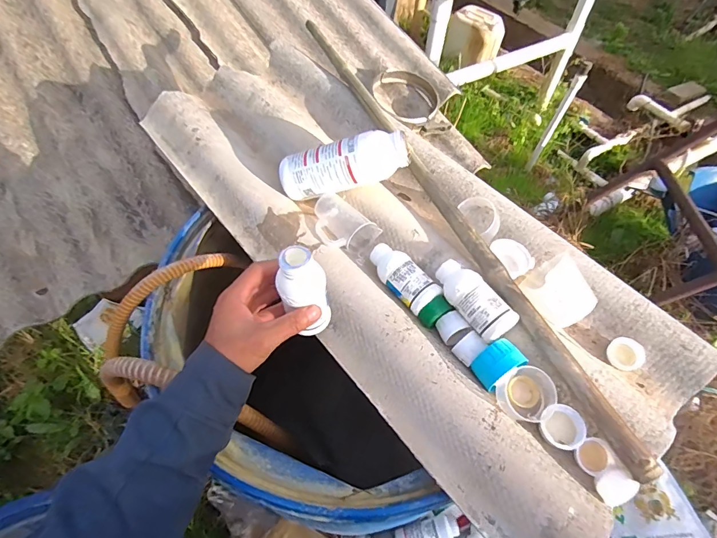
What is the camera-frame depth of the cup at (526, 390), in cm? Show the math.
Edges: (499, 379), (539, 420)
Actual size across the line of sight: about 6.2 cm
Apparent size = sqrt((539 - 499)^2 + (420 - 379)^2) = 57 px
Focal length: about 400 px
Distance from the camera = focal length * actual size / apparent size = 400 * 6.2 / 57 = 43.5 cm
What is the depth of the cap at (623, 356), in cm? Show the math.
Edges: (605, 354), (646, 354)
Actual size across the line of sight: about 4.9 cm
Apparent size = 646 - 605 = 41 px
Distance from the camera = focal length * actual size / apparent size = 400 * 4.9 / 41 = 47.8 cm
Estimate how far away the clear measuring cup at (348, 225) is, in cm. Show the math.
Edges: (314, 205), (375, 243)
Actual size across the line of sight: about 10.4 cm
Apparent size = sqrt((375 - 314)^2 + (243 - 205)^2) = 72 px
Distance from the camera = focal length * actual size / apparent size = 400 * 10.4 / 72 = 57.8 cm
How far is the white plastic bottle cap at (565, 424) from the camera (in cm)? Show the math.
Edges: (539, 427), (586, 427)
Actual size across the line of sight: about 5.1 cm
Apparent size = 586 - 539 = 47 px
Distance from the camera = focal length * actual size / apparent size = 400 * 5.1 / 47 = 43.4 cm
